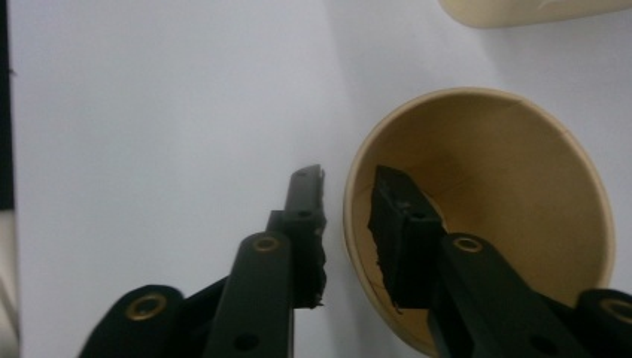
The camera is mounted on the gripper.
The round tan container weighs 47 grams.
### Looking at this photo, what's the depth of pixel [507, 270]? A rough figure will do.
6 cm

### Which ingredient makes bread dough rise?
Yeast

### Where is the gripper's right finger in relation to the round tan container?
The right finger is inside the round tan container.

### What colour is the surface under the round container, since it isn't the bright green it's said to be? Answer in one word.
White

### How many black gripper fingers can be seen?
Two black gripper fingers can be seen.

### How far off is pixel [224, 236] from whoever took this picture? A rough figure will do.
16 cm

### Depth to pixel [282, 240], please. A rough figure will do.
7 cm

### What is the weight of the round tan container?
47 grams

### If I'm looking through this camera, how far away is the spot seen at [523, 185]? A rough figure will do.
9 cm

